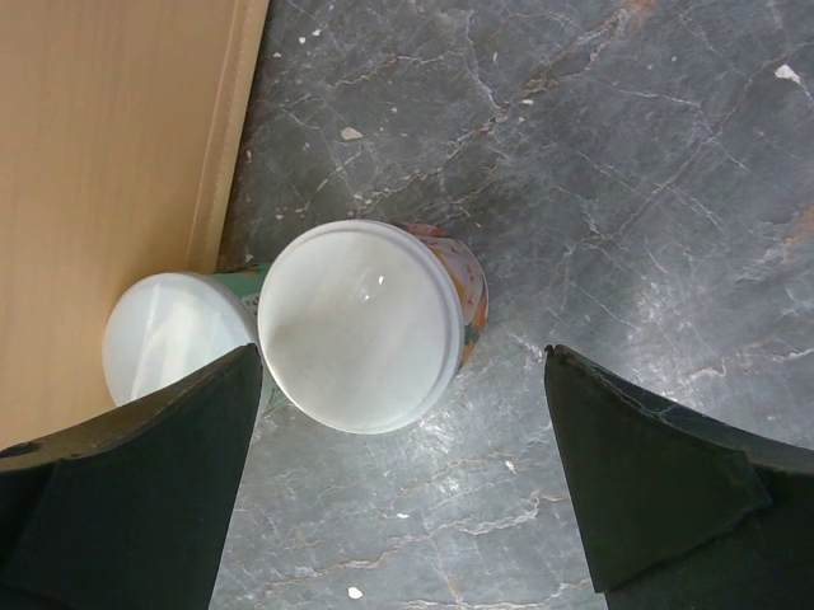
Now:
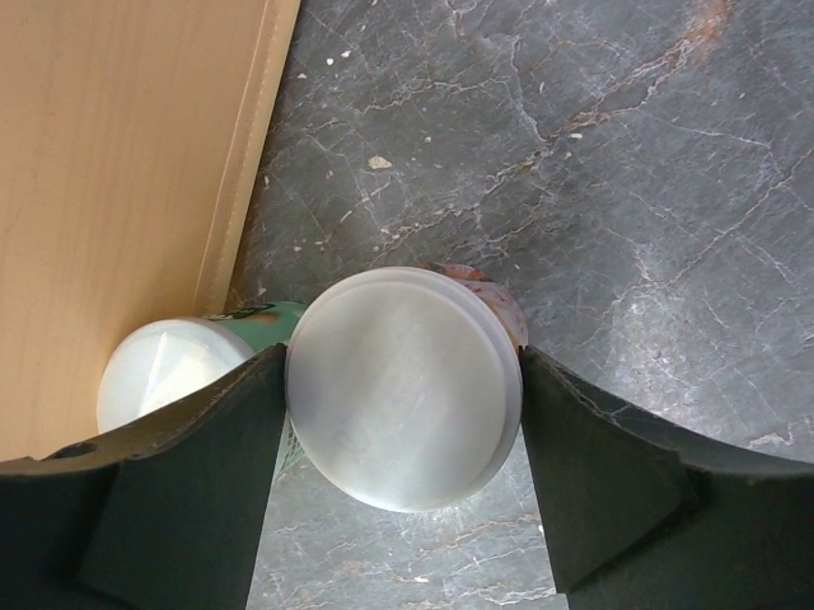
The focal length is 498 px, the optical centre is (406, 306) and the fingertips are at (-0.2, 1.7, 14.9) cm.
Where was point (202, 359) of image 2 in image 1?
[192, 305]
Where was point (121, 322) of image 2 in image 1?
[121, 278]
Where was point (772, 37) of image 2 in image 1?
[699, 4]
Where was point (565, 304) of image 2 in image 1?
[522, 257]
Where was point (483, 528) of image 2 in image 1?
[456, 465]
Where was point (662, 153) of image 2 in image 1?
[604, 114]
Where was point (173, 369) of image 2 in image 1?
[167, 316]
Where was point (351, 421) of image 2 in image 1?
[315, 355]
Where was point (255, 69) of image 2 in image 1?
[231, 49]
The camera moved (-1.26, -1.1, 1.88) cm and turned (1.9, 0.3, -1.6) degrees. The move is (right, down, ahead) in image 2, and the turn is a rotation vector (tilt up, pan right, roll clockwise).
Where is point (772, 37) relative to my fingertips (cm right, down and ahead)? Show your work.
Same point in image 1: (699, 4)
Lens distortion: small
Without the rotation = (699, 4) rotated by (-1.9, -0.3, 1.6) degrees = (698, 35)
Disparity in x = 698 − 772 = -74 px
Pixels from centre = 698 − 406 = 292 px
Depth = (focal length × move right − pixels from centre × move ahead) ÷ disparity = (498 × (-1.26) − 292 × 1.88) ÷ (-74) = (-627.48 − 548.96) ÷ (-74) = -1176.44 ÷ (-74) = 15.9 cm
Right of the camera ≈ 11.8 cm
Down from the camera ≈ -8.7 cm
Offset = (right, down, depth) − fingertips = (11.8, -8.7, 15.9) − (-0.2, 1.7, 14.9) = (12.0, -10.4, 1.0) cm
Between the fingers? no
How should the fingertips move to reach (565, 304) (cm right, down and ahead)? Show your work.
Same point in image 1: (522, 257)
Lens distortion: small
Without the rotation = (522, 257) rotated by (-1.9, -0.3, 1.6) degrees = (520, 277)
Disparity in x = 520 − 565 = -45 px
Pixels from centre = 520 − 406 = 114 px
Depth = (focal length × move right − pixels from centre × move ahead) ÷ disparity = (498 × (-1.26) − 114 × 1.88) ÷ (-45) = (-627.48 − 214.32) ÷ (-45) = -841.8 ÷ (-45) = 18.7 cm
Right of the camera = (x − centre x) × depth ÷ focal length = (565 − 406) × 18.7 ÷ 498 = 6.0 cm
Down from the camera = (y − centre y) × depth ÷ focal length = (304 − 306) × 18.7 ÷ 498 = -0.1 cm
Offset = (right, down, depth) − fingertips = (6.0, -0.1, 18.7) − (-0.2, 1.7, 14.9) = (6.2, -1.8, 3.8) cm
Between the fingers? no
